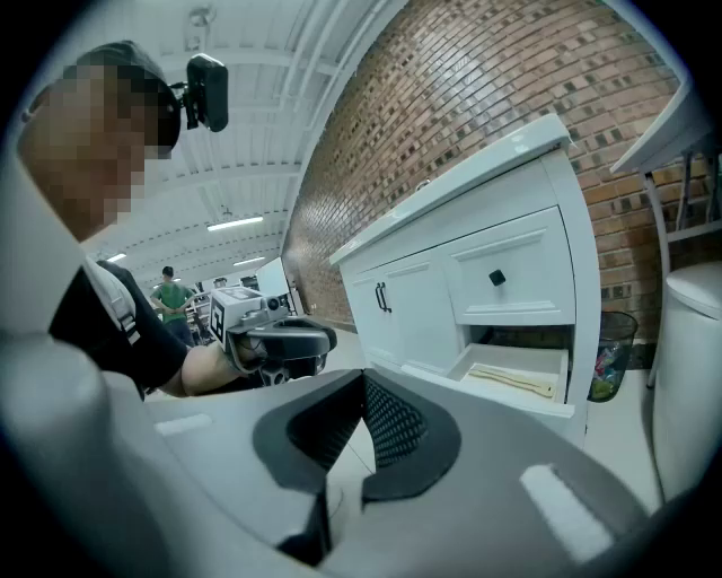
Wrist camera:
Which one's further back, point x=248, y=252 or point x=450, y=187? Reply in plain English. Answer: Point x=248, y=252 is farther.
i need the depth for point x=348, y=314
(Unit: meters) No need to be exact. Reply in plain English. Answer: I'd say 2.3 meters.
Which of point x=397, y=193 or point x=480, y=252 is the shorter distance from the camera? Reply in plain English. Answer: Point x=480, y=252 is closer.
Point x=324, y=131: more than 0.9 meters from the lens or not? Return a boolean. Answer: true
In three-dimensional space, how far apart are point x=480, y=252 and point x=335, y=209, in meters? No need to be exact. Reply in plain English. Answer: It comes to 1.8 meters.
